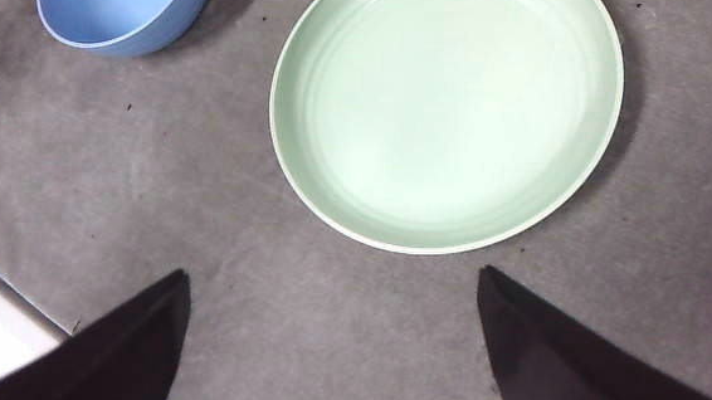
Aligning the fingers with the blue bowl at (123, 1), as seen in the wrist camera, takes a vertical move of 2 centimetres up.
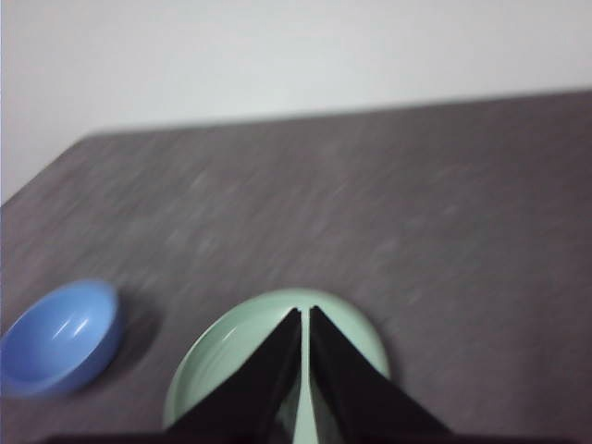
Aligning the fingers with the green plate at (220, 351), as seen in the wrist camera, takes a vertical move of 21 centimetres down.
